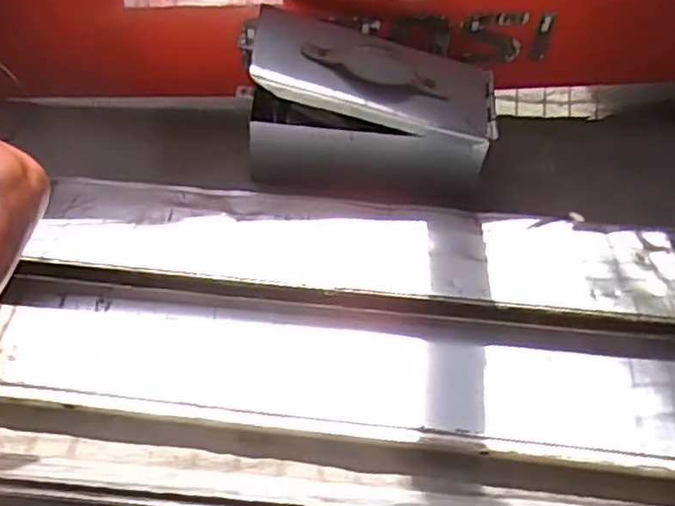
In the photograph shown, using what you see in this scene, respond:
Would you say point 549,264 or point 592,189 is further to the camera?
point 592,189

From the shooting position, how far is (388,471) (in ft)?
2.620

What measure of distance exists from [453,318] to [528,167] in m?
0.370

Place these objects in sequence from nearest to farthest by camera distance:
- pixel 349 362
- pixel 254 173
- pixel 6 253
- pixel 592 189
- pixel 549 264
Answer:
pixel 6 253 < pixel 349 362 < pixel 549 264 < pixel 254 173 < pixel 592 189

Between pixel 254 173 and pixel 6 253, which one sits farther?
pixel 254 173

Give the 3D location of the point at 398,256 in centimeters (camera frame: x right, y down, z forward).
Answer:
(8.3, 0.4, 93.6)

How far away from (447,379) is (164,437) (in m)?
0.349

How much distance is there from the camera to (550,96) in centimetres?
124.3

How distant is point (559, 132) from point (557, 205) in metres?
0.188

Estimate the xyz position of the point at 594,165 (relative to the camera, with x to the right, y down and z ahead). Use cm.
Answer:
(44.2, -15.1, 120.6)

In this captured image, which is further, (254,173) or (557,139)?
(557,139)

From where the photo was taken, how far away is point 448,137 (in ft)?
3.261

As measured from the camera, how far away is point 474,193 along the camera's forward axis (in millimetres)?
1066

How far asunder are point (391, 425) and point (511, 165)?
1.669ft

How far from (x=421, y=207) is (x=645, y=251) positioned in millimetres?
316

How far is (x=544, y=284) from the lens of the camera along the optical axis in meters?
0.902

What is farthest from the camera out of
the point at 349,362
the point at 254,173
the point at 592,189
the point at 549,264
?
the point at 592,189

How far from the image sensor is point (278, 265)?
892 mm

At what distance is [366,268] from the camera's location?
91.1cm

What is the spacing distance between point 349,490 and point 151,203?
513 millimetres

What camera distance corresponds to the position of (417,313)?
0.873m

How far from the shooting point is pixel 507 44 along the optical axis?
1.143 m

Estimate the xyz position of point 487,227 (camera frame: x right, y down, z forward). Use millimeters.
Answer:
(212, -36, 986)
